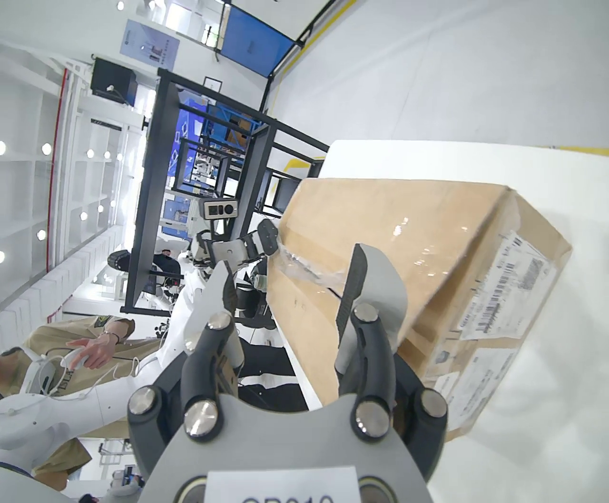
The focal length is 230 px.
- I'm trying to figure out if pixel (x=341, y=66) or pixel (x=523, y=240) is closer to the camera. Which?
= pixel (x=523, y=240)
- If I drew a straight line from pixel (x=523, y=240) to pixel (x=136, y=276), how long would it be in centimeters? Round it. Just the number.
= 91
- Can you tell how far pixel (x=471, y=442) is from the camera in centimeters? Round it. Just the number.
= 24
